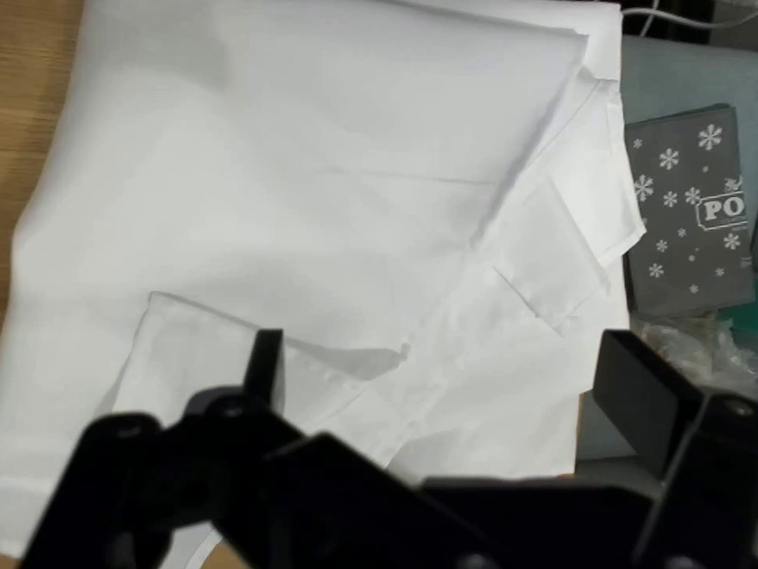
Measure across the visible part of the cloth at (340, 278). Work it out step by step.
Physical size ≈ 43.7 cm
Edge pixels: (11, 278), (622, 278)
Size in pixels = 622 − 11 = 611 px
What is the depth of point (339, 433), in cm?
38.8
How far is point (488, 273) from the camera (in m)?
0.420
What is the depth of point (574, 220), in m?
0.422
